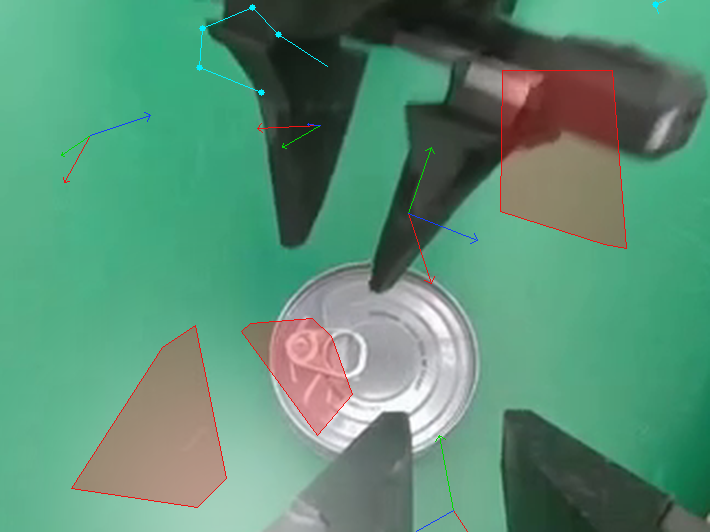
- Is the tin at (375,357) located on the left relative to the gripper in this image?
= Yep.
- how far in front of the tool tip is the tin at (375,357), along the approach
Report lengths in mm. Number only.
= 166
